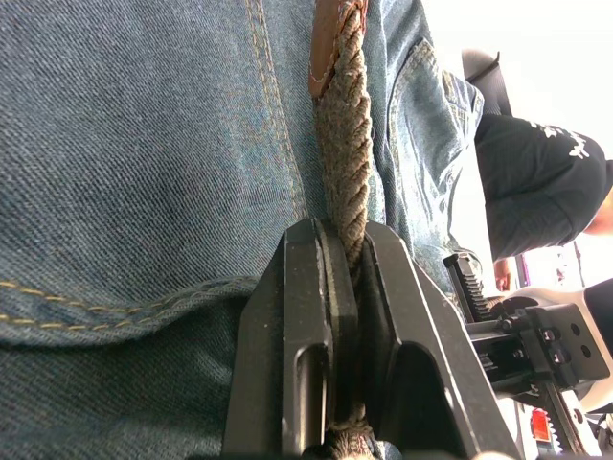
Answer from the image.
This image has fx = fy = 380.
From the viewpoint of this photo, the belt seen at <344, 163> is 3.0 in away.
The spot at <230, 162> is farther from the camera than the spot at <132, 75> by 1.0 in.
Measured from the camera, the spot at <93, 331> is 3.0 in away.
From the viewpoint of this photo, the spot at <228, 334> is 4.1 in away.
